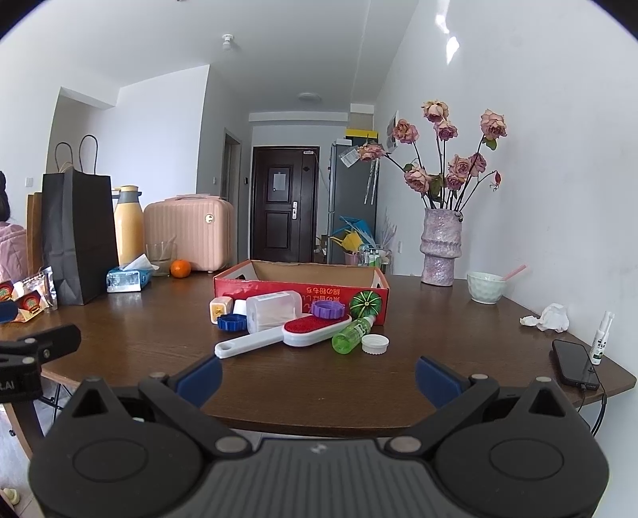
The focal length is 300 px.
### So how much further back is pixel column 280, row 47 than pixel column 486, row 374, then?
The range offset of pixel column 280, row 47 beyond pixel column 486, row 374 is 185.1 centimeters.

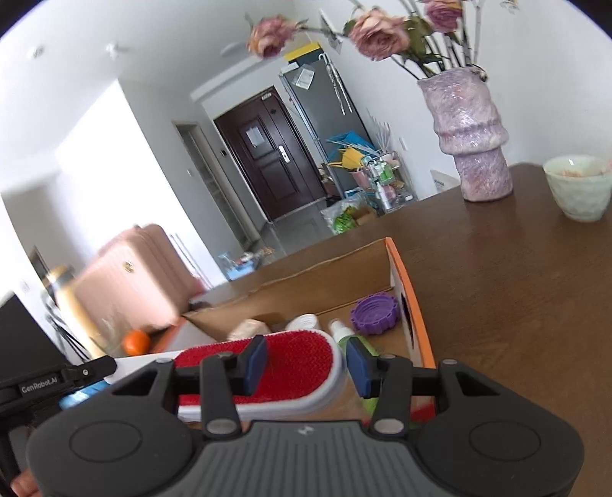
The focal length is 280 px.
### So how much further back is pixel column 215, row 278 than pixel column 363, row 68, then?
The range offset of pixel column 215, row 278 beyond pixel column 363, row 68 is 143.2 centimeters.

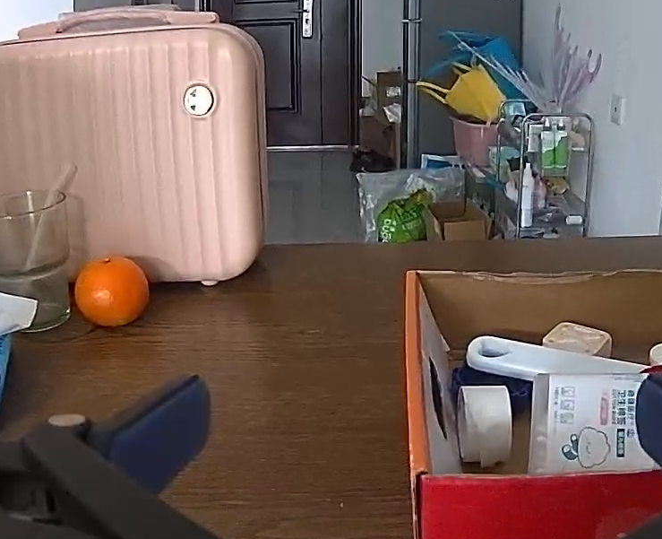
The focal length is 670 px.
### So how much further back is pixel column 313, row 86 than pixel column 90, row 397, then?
The range offset of pixel column 313, row 86 beyond pixel column 90, row 397 is 426.3 centimeters.

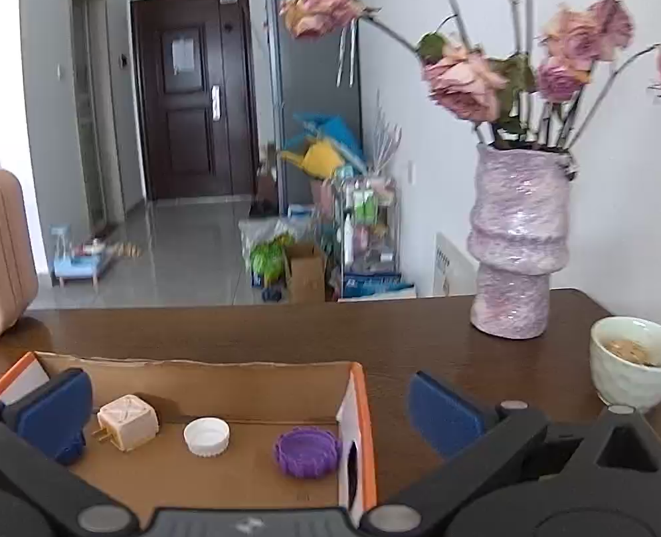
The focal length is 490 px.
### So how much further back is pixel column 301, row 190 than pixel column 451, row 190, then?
The range offset of pixel column 301, row 190 beyond pixel column 451, row 190 is 160.8 centimeters.

